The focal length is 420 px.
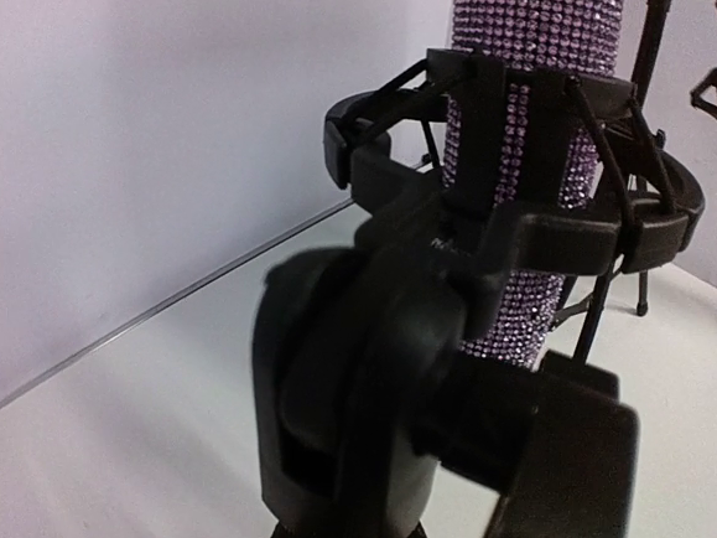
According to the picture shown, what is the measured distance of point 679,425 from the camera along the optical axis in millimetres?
378

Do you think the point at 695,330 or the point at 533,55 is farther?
the point at 695,330

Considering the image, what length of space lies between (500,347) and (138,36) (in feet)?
1.339

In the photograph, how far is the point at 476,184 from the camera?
0.303 ft

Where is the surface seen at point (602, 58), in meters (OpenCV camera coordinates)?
(0.054, -0.046, 0.075)

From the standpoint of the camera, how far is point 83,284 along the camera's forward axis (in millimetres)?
391

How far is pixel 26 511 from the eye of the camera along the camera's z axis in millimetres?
247

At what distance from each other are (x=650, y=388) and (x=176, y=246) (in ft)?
2.017

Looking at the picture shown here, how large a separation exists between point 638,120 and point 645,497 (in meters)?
0.414

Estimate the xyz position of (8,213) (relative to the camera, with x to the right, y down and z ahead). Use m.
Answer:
(-0.320, -0.049, 0.291)

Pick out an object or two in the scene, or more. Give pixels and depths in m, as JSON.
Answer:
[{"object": "microphone", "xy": [534, 158], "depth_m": 0.085}]

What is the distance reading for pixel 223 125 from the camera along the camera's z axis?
0.460 meters

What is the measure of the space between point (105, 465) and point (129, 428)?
0.046 m

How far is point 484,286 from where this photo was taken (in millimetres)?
61

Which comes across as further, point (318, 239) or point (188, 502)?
point (318, 239)

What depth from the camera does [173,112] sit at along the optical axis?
0.399 meters

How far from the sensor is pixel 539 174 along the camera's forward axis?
86 mm

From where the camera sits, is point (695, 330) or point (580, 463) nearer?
point (580, 463)
